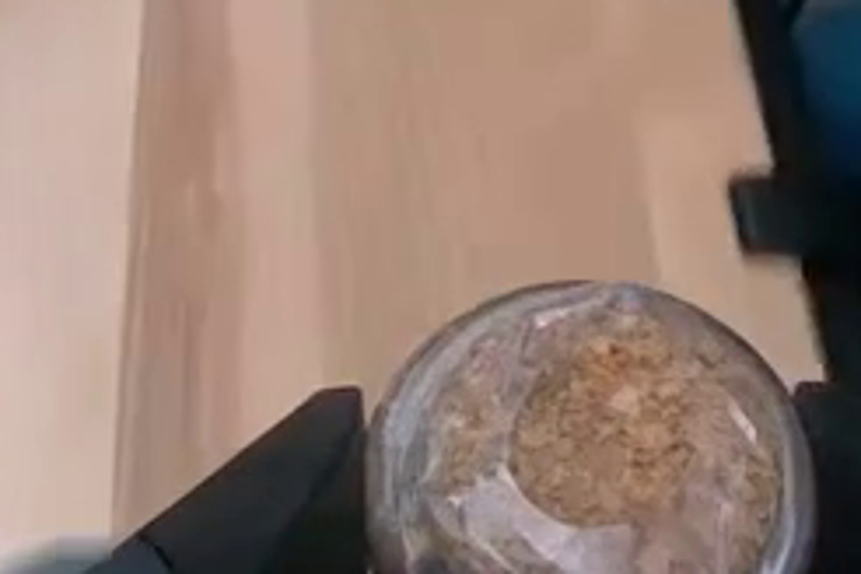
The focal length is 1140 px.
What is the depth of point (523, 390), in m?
0.094
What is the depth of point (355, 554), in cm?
9.1
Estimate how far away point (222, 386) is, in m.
0.271
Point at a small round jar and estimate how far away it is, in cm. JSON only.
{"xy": [593, 467], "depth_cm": 9.0}
